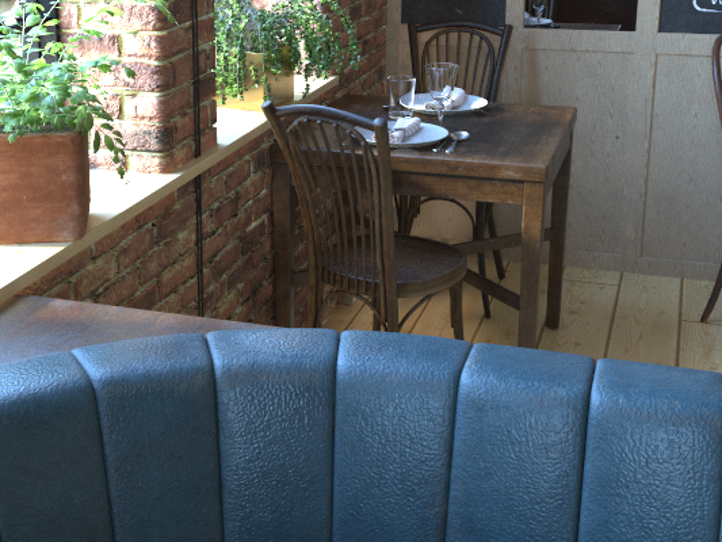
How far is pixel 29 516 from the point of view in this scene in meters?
1.55

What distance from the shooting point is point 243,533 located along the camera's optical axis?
66.2 inches

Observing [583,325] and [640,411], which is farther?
[583,325]

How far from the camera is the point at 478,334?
3909mm

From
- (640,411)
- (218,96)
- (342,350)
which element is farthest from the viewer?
(218,96)

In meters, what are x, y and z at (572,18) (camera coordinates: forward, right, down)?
(4.24, 0.74, -0.89)

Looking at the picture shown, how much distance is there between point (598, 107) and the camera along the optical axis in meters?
4.32

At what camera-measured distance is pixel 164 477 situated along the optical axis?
5.38 ft

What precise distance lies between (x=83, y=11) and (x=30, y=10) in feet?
1.16

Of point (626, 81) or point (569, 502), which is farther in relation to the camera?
point (626, 81)

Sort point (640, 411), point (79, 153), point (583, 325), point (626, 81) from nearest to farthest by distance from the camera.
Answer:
point (640, 411), point (79, 153), point (583, 325), point (626, 81)

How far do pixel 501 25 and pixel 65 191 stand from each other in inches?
99.8

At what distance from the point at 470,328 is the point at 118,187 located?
173cm

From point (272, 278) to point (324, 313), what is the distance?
0.59m

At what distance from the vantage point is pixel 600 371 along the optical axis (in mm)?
1666

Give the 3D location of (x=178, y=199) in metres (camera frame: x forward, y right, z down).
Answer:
(2.68, -0.41, -0.16)

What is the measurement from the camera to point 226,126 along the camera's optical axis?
3.05 metres

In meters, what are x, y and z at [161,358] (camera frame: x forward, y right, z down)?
(1.67, -0.28, 0.12)

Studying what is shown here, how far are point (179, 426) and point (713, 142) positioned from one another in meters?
3.06

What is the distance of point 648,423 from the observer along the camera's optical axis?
1589mm

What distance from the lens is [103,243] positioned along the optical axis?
2.34 m

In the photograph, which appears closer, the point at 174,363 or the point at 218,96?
the point at 174,363

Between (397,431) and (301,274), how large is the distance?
1777mm
